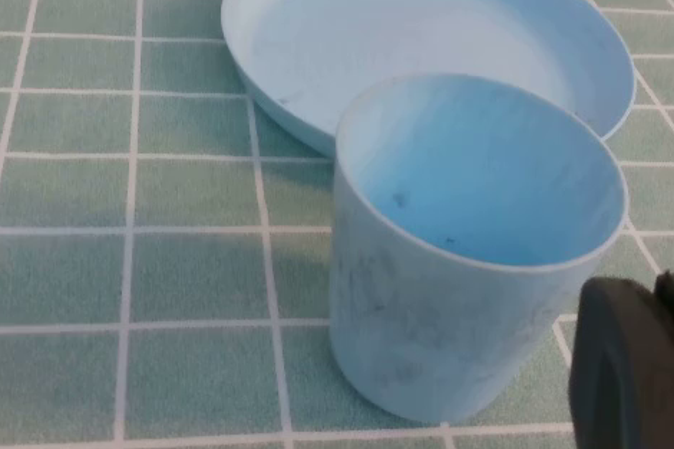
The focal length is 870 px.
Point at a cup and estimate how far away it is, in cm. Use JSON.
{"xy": [473, 240], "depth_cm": 29.4}
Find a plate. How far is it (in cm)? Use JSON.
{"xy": [428, 17], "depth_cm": 44.3}
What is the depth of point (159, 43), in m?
0.403
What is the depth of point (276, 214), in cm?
32.9
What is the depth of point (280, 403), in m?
0.270
